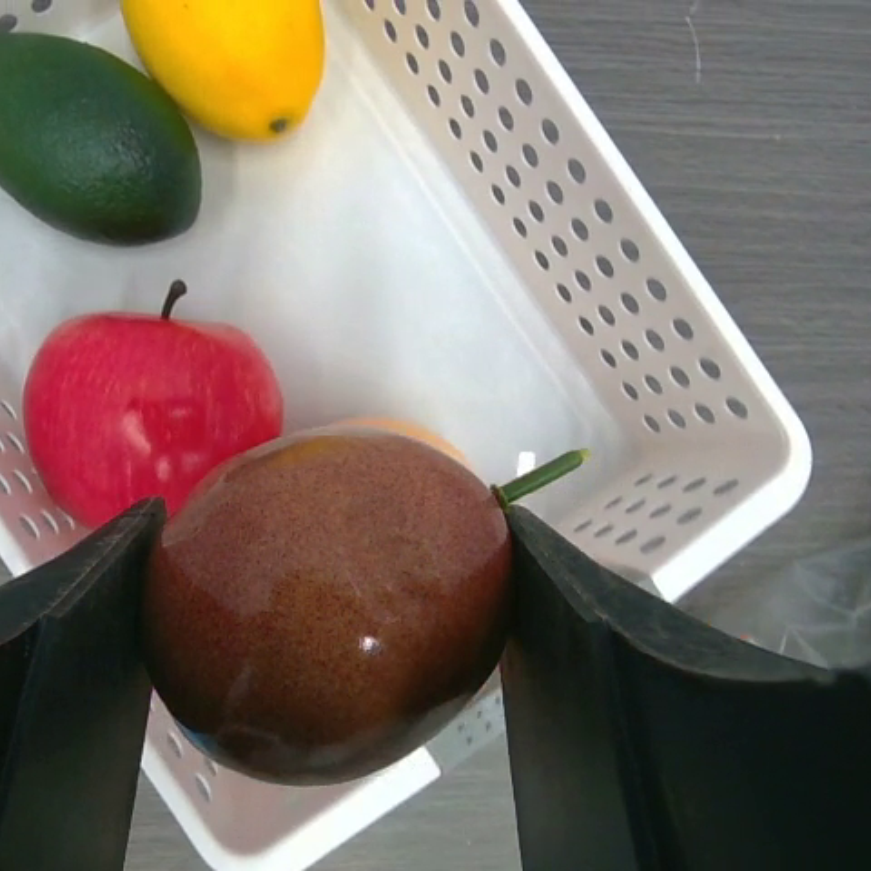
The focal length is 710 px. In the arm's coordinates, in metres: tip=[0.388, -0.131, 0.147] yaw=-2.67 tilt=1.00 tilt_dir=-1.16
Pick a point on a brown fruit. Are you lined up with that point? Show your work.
Brown fruit: pixel (327, 597)
Where the gripper would land if lowered straight down: (323, 519)
Error right in the image ≈ -0.004 m
Error up in the image ≈ -0.012 m
Image right, in the arm's axes = (cos(yaw), sin(yaw)) = (cos(-2.67), sin(-2.67)) = (-0.891, -0.454)
Image up, in the arm's axes = (-sin(yaw), cos(yaw)) = (0.454, -0.891)
Move = error right × image right + error up × image up = -0.004 × (-0.891, -0.454) + (-0.012) × (0.454, -0.891) = (-0.002, 0.013) m
New position = tip + move = (0.388, -0.131) + (-0.002, 0.013) = (0.386, -0.118) m
Distance to move = √((-0.002)² + 0.013²) = 0.013 m
Lined up (within 0.02 m)? 0.013 < 0.02, so yes
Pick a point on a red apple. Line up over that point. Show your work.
Red apple: pixel (138, 400)
Where the gripper would land if lowered straight down: (323, 519)
Error right in the image ≈ -0.047 m
Error up in the image ≈ 0.032 m
Image right, in the arm's axes = (cos(yaw), sin(yaw)) = (cos(-2.67), sin(-2.67)) = (-0.891, -0.454)
Image up, in the arm's axes = (-sin(yaw), cos(yaw)) = (0.454, -0.891)
Move = error right × image right + error up × image up = -0.047 × (-0.891, -0.454) + 0.032 × (0.454, -0.891) = (0.056, -0.007) m
New position = tip + move = (0.388, -0.131) + (0.056, -0.007) = (0.444, -0.138) m
Distance to move = √(0.056² + (-0.007)²) = 0.056 m
Lined up to begin with (within 0.02 m)? 0.056 ≥ 0.02, so no
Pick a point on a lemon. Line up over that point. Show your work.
Lemon: pixel (238, 64)
Where the gripper would land if lowered straight down: (323, 519)
Error right in the image ≈ -0.024 m
Error up in the image ≈ 0.145 m
Image right, in the arm's axes = (cos(yaw), sin(yaw)) = (cos(-2.67), sin(-2.67)) = (-0.891, -0.454)
Image up, in the arm's axes = (-sin(yaw), cos(yaw)) = (0.454, -0.891)
Move = error right × image right + error up × image up = -0.024 × (-0.891, -0.454) + 0.145 × (0.454, -0.891) = (0.087, -0.118) m
New position = tip + move = (0.388, -0.131) + (0.087, -0.118) = (0.475, -0.249) m
Distance to move = √(0.087² + (-0.118)²) = 0.147 m
Lined up to begin with (within 0.02 m)? 0.147 ≥ 0.02, so no
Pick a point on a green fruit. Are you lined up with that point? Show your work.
Green fruit: pixel (73, 131)
Where the gripper would land if lowered straight down: (323, 519)
Error right in the image ≈ -0.074 m
Error up in the image ≈ 0.119 m
Image right, in the arm's axes = (cos(yaw), sin(yaw)) = (cos(-2.67), sin(-2.67)) = (-0.891, -0.454)
Image up, in the arm's axes = (-sin(yaw), cos(yaw)) = (0.454, -0.891)
Move = error right × image right + error up × image up = -0.074 × (-0.891, -0.454) + 0.119 × (0.454, -0.891) = (0.120, -0.072) m
New position = tip + move = (0.388, -0.131) + (0.120, -0.072) = (0.508, -0.203) m
Distance to move = √(0.120² + (-0.072)²) = 0.140 m
Lined up (within 0.02 m)? 0.140 ≥ 0.02, so no
